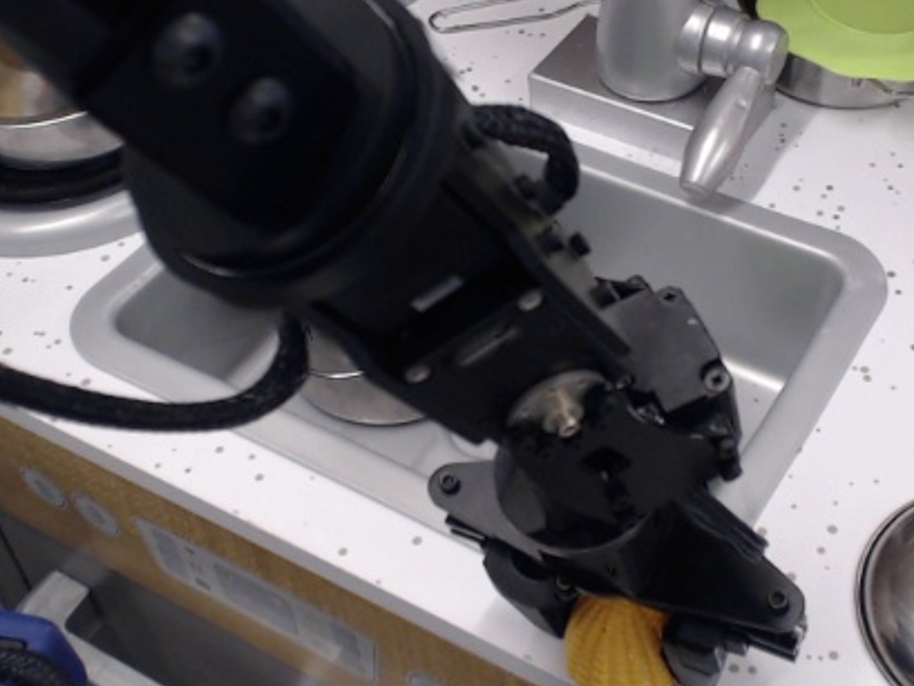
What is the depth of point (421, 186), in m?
0.18
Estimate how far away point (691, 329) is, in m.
0.28
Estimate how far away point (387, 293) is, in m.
0.21
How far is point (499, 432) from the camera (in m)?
0.24
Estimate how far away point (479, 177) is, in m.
0.20
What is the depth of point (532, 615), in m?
0.39
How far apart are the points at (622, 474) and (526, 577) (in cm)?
10.3
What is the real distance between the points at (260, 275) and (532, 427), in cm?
7.0
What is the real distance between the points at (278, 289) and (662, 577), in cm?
18.5
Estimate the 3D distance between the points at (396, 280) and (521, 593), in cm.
18.1
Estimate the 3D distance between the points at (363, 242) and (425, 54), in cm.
2.8
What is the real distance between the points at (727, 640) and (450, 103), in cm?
20.6
